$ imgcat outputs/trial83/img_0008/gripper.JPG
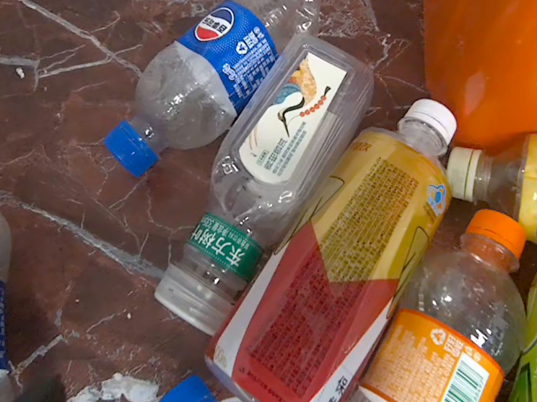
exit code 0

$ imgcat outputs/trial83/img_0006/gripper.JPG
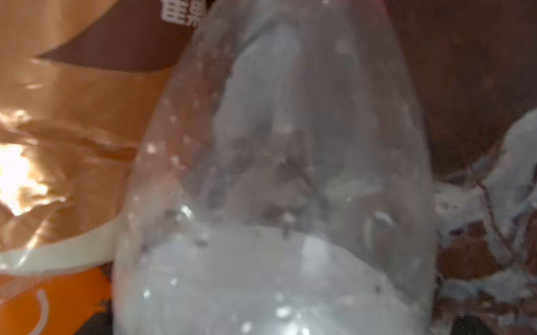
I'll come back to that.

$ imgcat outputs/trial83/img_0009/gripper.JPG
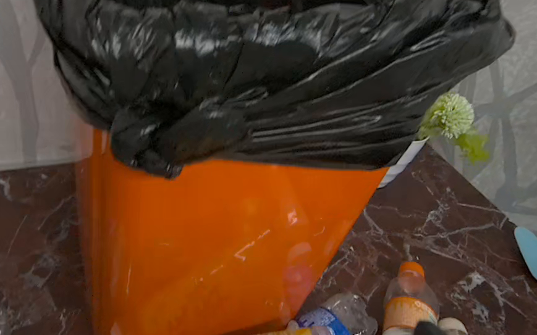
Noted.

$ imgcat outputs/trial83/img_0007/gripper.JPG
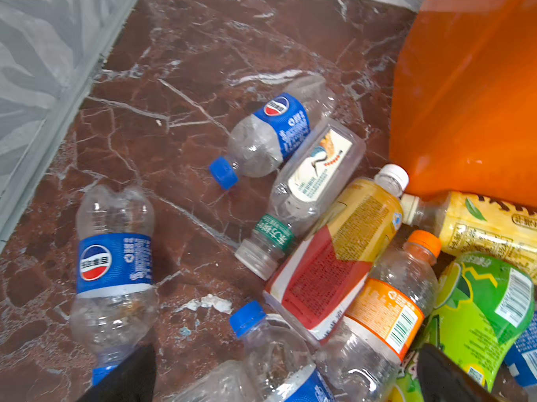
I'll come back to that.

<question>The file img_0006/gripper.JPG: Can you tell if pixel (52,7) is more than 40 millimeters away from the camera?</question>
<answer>Yes.</answer>
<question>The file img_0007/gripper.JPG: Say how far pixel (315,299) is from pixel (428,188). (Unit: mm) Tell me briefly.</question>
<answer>Estimated: 172 millimeters.</answer>
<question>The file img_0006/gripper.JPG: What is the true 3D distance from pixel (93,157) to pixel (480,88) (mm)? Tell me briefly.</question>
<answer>Approximately 86 millimeters.</answer>
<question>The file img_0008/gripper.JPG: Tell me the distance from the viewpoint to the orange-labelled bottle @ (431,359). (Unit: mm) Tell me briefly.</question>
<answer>Somewhere near 228 millimeters.</answer>
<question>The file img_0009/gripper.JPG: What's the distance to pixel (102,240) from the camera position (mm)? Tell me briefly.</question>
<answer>I'd say 314 millimeters.</answer>
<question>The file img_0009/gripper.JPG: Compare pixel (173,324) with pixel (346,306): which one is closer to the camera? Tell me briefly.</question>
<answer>Looks like pixel (173,324).</answer>
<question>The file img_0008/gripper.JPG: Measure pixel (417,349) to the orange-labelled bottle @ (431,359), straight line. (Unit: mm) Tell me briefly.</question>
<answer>About 8 millimeters apart.</answer>
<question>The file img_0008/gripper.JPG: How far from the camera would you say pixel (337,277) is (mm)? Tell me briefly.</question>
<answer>Maybe 232 millimeters.</answer>
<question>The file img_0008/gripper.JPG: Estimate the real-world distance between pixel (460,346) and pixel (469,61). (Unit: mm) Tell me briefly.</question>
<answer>Somewhere around 139 millimeters.</answer>
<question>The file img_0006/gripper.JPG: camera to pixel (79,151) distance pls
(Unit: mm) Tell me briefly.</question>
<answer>That's 88 millimeters.</answer>
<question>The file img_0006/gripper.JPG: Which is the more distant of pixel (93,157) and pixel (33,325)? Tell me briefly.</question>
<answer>Pixel (33,325), I'd say.</answer>
